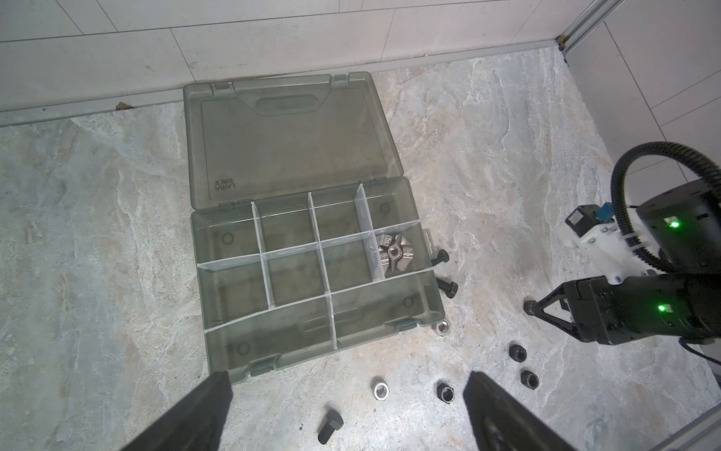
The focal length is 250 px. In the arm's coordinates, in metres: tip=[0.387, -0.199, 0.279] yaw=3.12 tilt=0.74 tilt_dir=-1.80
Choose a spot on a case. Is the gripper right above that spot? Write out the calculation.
Case: at (297, 343)
Going straight down, the gripper lands at: (311, 330)
Gap right in the picture ~ -0.019 m
Gap up in the picture ~ -0.015 m
Picture right, in the arm's axes = (cos(yaw), sin(yaw)) = (cos(3.12), sin(3.12)) = (-1.000, 0.022)
Picture up, in the arm's axes = (-sin(yaw), cos(yaw)) = (-0.022, -1.000)
Move = gap right * picture right + gap up * picture up = -0.019 * (-1.000, 0.022) + (-0.015) * (-0.022, -1.000) = (0.019, 0.015) m
Target = tip + move = (0.387, -0.199) + (0.019, 0.015) = (0.406, -0.184) m
Length of the move = sqrt(0.019**2 + 0.015**2) = 0.024 m
Lined up (within 0.02 m)? 0.024 >= 0.02, so no
